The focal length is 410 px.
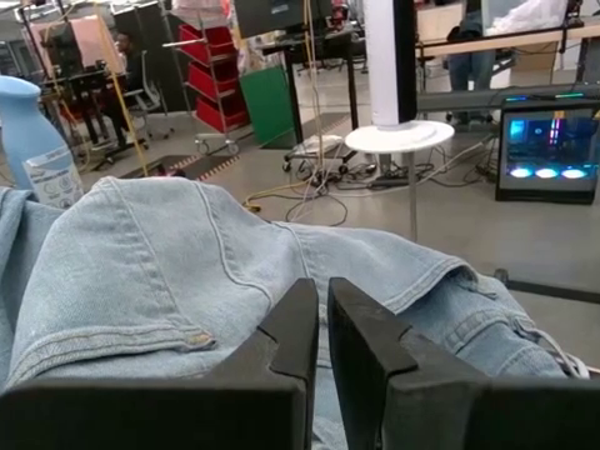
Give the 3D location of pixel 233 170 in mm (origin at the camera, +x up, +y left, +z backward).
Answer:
(520, 646, -3829)

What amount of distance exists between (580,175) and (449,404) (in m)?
2.889

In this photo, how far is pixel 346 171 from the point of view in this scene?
3293 millimetres

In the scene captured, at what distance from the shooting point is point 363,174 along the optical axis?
10.663ft

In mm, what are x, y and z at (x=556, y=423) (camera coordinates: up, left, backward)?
(-17, -22, -35)

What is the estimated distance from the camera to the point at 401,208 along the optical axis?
2.695 metres

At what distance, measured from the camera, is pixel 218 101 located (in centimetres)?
425.5

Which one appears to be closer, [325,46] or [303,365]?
[303,365]

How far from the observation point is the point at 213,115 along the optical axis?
4.404 metres

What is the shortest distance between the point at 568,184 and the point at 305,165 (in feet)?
6.101

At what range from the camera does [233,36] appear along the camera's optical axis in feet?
13.878

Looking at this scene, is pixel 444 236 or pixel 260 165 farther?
pixel 260 165

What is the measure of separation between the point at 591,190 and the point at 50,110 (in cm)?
544.1

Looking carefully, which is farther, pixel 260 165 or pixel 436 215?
pixel 260 165

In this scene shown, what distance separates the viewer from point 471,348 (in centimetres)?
25.0

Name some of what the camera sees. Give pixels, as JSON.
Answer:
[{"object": "denim", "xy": [189, 281]}]

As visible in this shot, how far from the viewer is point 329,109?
474.3 centimetres

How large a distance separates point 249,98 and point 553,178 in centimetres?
297.4
